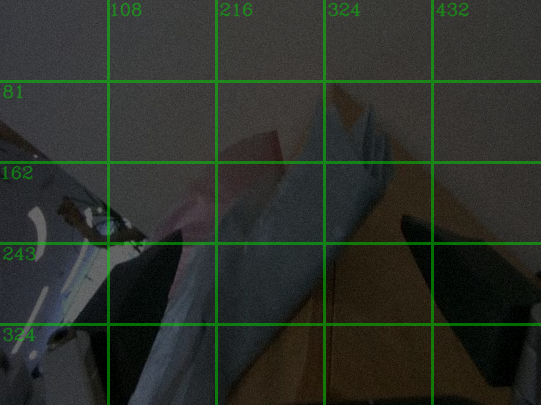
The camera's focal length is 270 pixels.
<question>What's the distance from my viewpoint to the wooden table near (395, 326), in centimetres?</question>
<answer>16.3 centimeters</answer>
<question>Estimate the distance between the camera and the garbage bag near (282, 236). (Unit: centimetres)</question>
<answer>13.9 centimeters</answer>
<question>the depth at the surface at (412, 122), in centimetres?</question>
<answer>39.5 centimeters</answer>
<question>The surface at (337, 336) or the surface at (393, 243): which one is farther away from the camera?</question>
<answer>the surface at (393, 243)</answer>
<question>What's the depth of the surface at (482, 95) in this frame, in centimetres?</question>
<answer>36.5 centimeters</answer>
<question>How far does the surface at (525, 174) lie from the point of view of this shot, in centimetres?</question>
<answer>39.5 centimeters</answer>
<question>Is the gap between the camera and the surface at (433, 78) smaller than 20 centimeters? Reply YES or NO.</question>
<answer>NO</answer>
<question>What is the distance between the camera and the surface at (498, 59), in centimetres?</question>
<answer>34.5 centimeters</answer>
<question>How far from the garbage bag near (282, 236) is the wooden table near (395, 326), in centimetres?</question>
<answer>8.4 centimeters</answer>
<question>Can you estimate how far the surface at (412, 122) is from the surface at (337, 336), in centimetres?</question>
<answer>34.2 centimeters</answer>
